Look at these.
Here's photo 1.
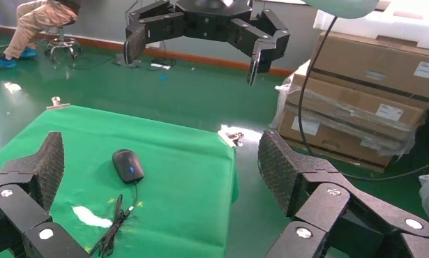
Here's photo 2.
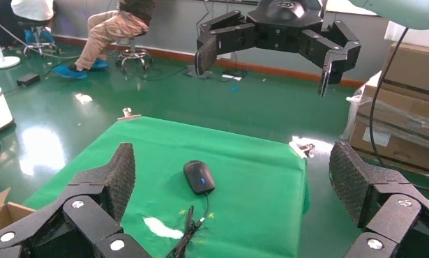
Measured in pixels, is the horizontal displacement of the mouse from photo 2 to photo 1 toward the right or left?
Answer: left
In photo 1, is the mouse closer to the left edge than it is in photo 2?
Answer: yes
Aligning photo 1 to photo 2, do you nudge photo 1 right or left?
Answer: right
